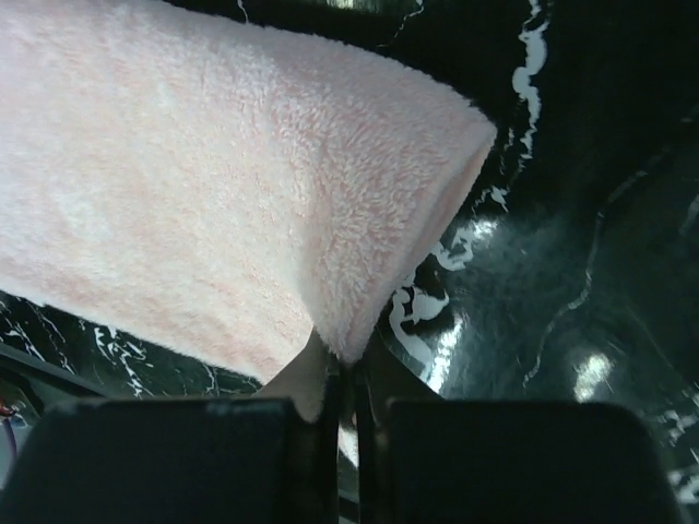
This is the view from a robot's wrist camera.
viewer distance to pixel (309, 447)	0.048 meters.
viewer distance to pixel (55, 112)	0.179 meters.
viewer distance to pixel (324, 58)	0.125 meters.
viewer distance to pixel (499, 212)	0.149 meters.
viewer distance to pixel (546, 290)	0.160 meters.
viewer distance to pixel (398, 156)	0.110 meters.
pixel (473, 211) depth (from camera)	0.153 meters.
